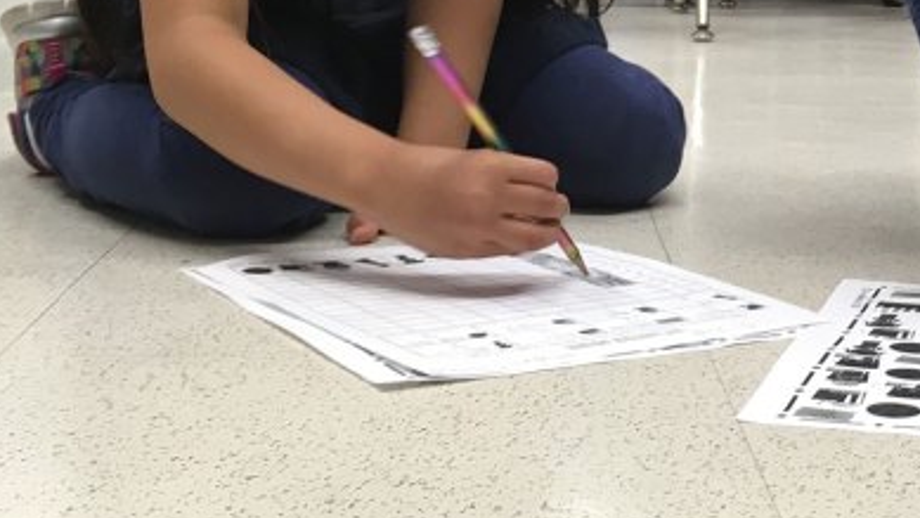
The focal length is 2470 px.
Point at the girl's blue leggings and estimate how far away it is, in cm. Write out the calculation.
Position in the image: (360, 79)
Edges: (43, 150), (677, 102)
Size in the image = sqrt((677 - 43)^2 + (150 - 102)^2) = 636 px
Actual size: about 36.9 cm
Depth = focal length * actual size / size in the image = 2470 * 36.9 / 636 = 143.3 cm
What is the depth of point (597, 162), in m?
1.434
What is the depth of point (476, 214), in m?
1.137
